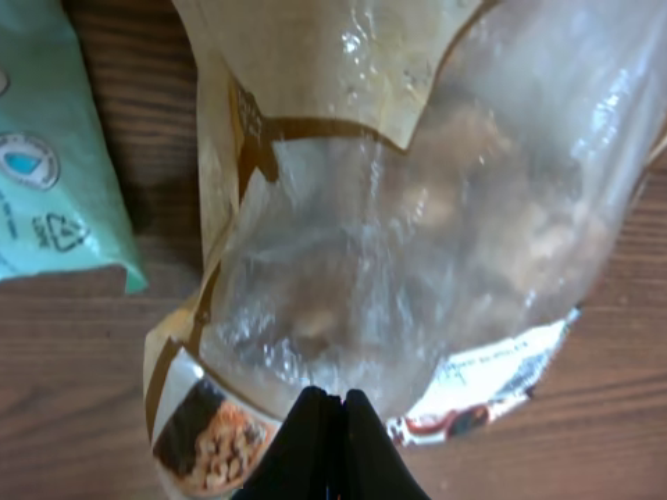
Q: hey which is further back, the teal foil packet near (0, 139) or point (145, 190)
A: Point (145, 190) is deeper.
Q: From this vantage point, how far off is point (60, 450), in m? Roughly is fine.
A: Its depth is about 0.18 m.
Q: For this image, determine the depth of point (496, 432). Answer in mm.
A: It's roughly 203 mm from the lens.
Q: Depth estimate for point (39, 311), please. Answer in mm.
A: I'd say 138 mm.
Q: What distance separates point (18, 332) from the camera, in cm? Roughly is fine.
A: Roughly 14 cm from the viewpoint.
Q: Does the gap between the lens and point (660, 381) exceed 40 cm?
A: Nope.
